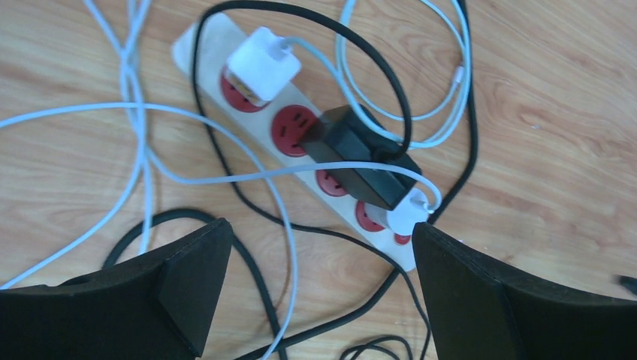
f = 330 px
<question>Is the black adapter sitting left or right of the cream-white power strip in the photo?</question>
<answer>Right.</answer>
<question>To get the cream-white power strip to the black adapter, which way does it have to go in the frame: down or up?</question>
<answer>Down.</answer>
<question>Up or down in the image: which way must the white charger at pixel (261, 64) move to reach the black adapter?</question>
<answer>Down.</answer>
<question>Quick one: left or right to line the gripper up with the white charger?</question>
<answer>Left.</answer>
